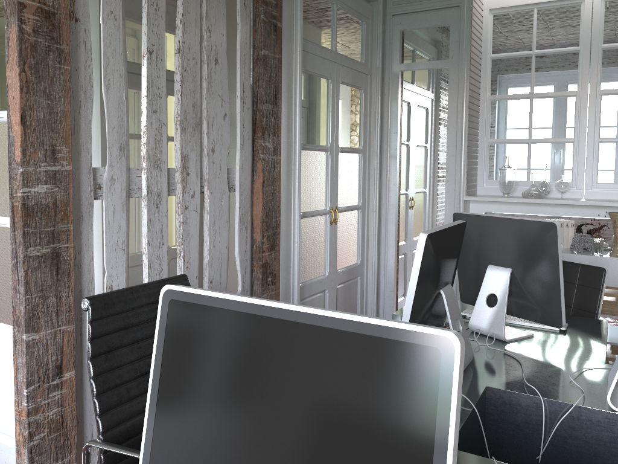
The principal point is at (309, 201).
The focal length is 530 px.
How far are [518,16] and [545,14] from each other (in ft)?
0.62

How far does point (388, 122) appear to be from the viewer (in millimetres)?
4075

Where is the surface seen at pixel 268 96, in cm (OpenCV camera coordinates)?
(-21, -54, 277)

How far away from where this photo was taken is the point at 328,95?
3.46 meters

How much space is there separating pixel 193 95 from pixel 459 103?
215 centimetres

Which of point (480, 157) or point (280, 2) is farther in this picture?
point (480, 157)

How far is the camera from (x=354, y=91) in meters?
3.79

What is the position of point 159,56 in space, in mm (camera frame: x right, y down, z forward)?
(-606, -588, 2161)

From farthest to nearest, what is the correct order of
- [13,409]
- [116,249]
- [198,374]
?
[13,409] → [116,249] → [198,374]

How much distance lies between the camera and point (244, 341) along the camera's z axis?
773mm

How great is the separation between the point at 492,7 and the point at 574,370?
3.01 meters

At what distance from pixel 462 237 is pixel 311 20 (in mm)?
1868

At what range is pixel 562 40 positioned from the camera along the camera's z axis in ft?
12.4

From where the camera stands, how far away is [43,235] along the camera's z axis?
1.71 metres

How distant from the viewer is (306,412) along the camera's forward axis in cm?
71

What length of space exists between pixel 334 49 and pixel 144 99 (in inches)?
66.7

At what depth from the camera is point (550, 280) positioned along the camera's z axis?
2019 mm

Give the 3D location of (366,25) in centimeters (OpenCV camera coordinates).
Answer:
(42, -128, 388)

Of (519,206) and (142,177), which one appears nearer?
(142,177)

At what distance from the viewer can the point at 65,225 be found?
1.78m

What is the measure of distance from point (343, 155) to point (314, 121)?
18.0 inches

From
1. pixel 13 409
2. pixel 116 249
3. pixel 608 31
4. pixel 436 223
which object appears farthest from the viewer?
pixel 436 223

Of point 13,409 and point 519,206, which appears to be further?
point 519,206
